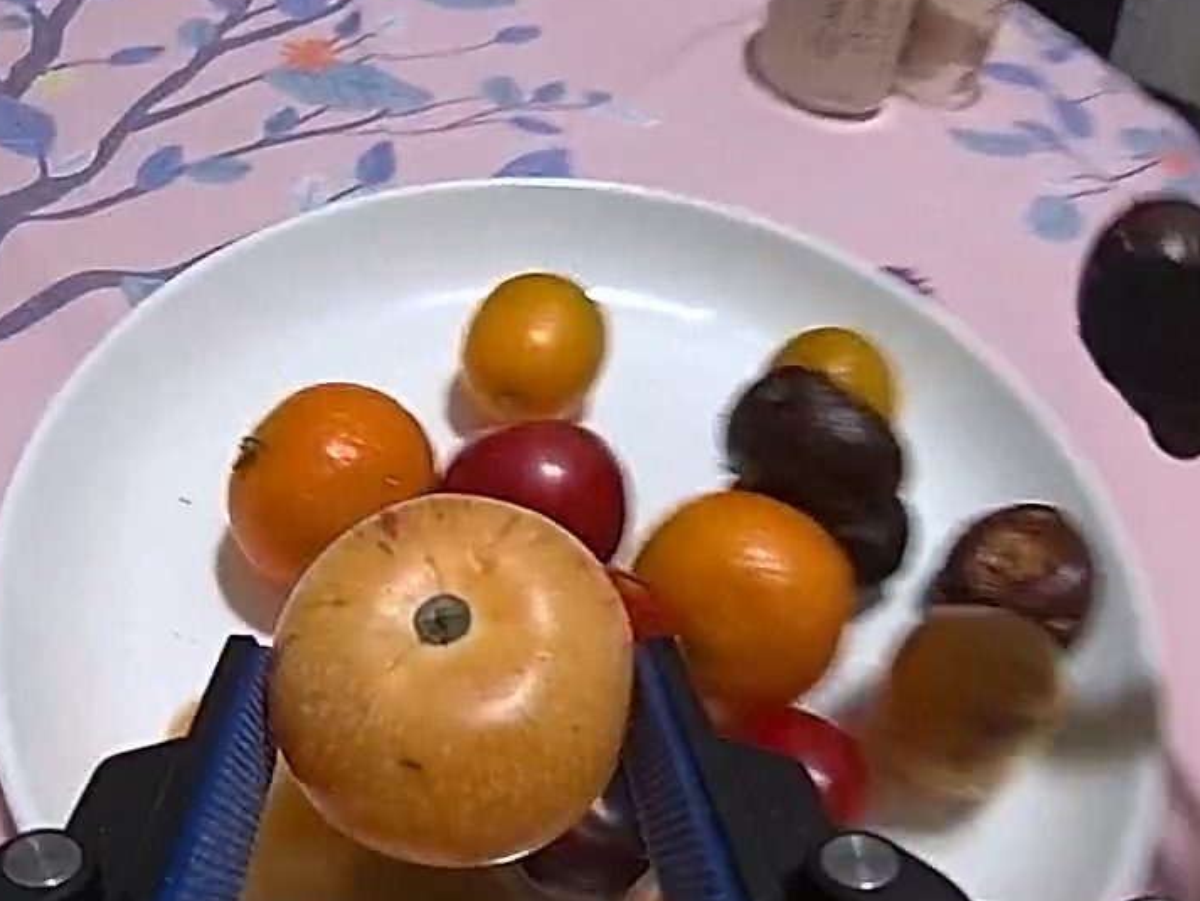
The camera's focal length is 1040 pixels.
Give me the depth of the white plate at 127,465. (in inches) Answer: Approximately 9.0 in.
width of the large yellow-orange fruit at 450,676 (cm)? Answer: Somewhere near 4.0 cm.
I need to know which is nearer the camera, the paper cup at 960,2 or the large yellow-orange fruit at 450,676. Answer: The large yellow-orange fruit is the nearer one.
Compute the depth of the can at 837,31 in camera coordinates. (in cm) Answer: Roughly 40.3 cm.
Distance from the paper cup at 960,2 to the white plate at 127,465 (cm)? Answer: About 41.0 cm apart.
